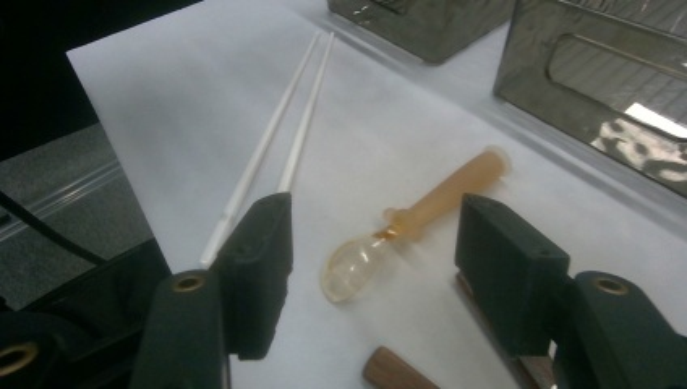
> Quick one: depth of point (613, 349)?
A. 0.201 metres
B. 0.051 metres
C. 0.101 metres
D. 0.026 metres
B
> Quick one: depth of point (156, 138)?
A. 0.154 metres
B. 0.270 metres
B
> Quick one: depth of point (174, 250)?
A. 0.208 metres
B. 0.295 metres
A
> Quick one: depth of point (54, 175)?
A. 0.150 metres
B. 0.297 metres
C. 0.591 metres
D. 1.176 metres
D
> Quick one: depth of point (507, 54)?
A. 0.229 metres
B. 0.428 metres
A
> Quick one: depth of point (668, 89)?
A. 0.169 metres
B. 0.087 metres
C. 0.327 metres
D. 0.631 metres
A
